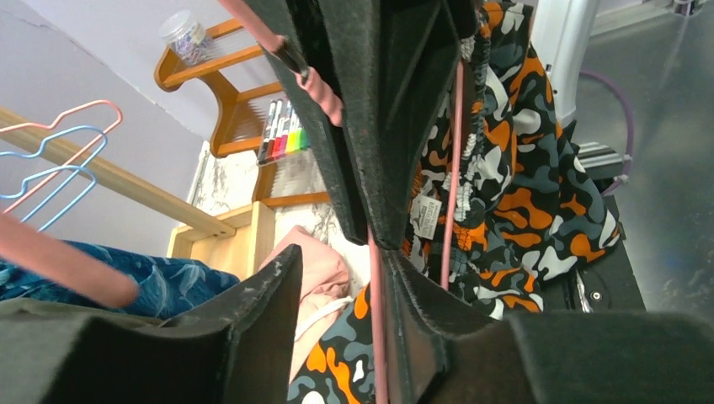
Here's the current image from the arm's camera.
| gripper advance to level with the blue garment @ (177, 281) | 0.150 metres |
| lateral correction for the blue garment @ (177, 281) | left |
